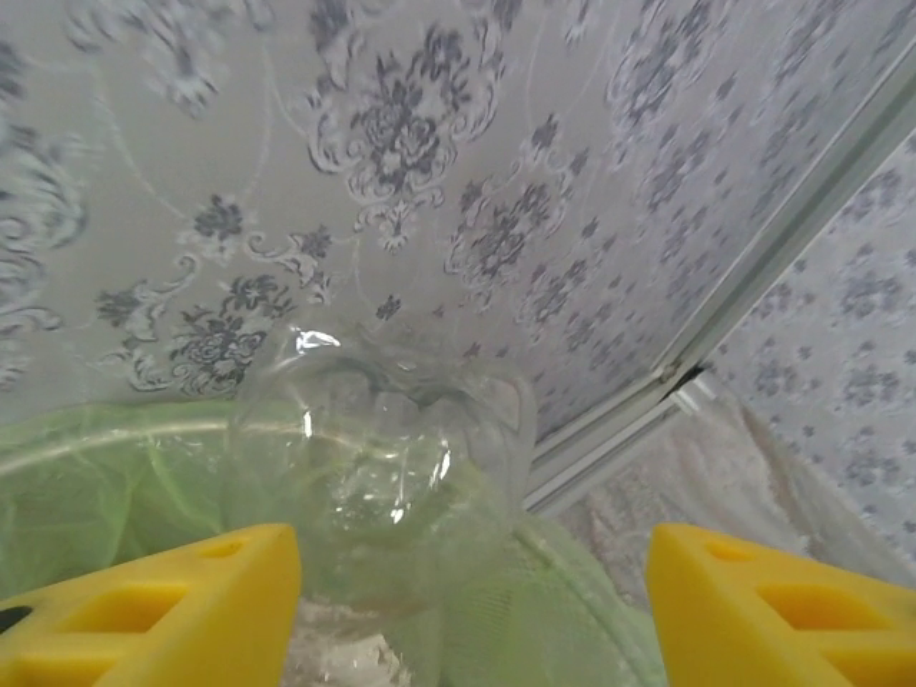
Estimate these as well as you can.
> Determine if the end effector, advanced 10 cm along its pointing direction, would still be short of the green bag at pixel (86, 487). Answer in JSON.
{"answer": false}
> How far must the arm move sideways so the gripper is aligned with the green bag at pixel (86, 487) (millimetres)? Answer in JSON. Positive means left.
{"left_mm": 111}
